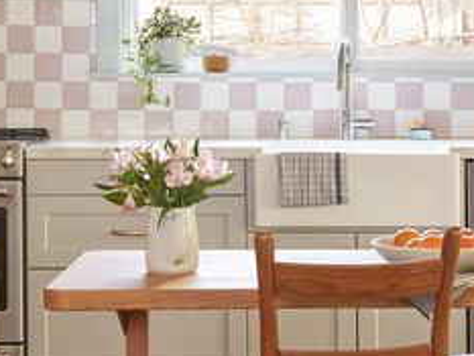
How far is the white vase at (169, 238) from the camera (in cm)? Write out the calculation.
Endpoints: (173, 208), (172, 278)
Physical size: about 15.3 cm
Size in the image = sqrt((173 - 172)^2 + (278 - 208)^2) = 70 px
Focal length: about 1470 px
Distance from the camera = focal length * physical size / size in the image = 1470 * 15.3 / 70 = 321.3 cm
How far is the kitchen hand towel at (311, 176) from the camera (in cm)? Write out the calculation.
Endpoints: (277, 180), (346, 180)
Physical size: about 22.9 cm
Size in the image = 346 - 277 = 69 px
Distance from the camera = focal length * physical size / size in the image = 1470 * 22.9 / 69 = 487.9 cm
